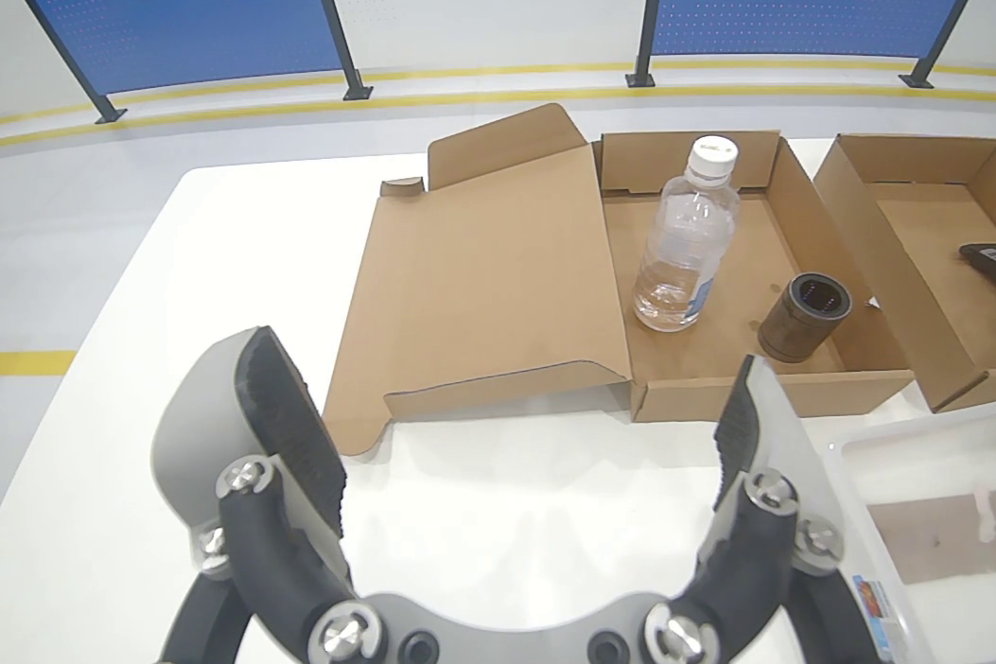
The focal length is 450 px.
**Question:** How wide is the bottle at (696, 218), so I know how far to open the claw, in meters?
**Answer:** The bottle at (696, 218): about 0.057 meters.

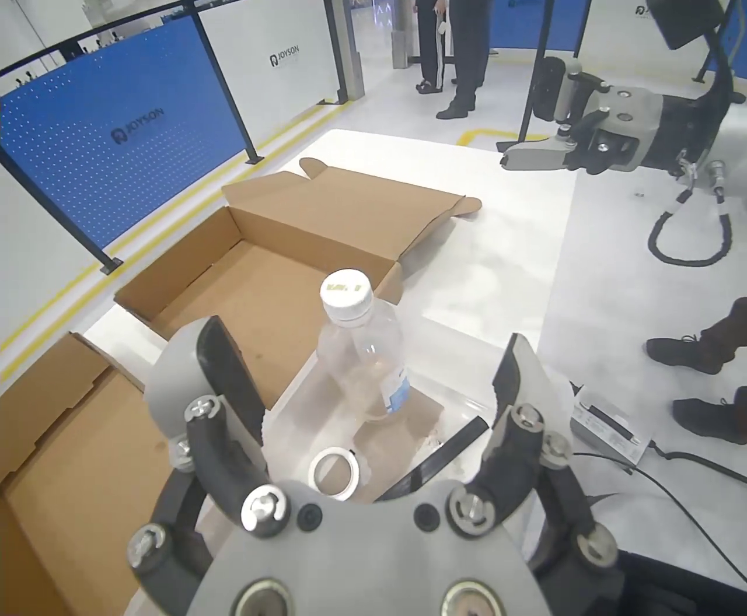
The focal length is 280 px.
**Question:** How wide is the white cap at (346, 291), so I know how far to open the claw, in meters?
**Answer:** The white cap at (346, 291): about 0.028 meters.

